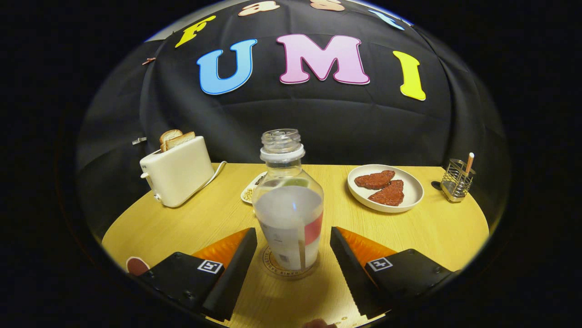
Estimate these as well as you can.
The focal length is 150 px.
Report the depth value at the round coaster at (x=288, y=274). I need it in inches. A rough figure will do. 6 inches
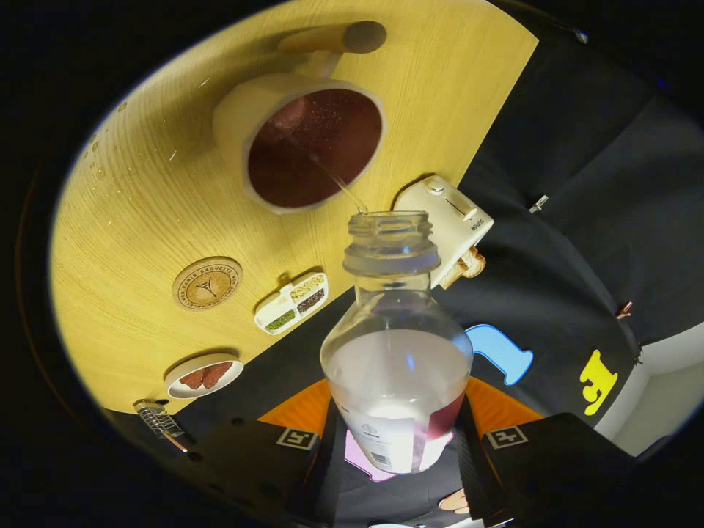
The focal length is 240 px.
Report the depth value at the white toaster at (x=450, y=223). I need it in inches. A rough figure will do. 14 inches
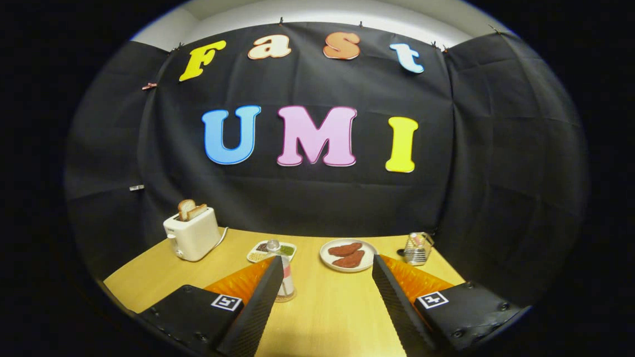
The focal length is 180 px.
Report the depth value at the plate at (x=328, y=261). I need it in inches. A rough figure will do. 21 inches
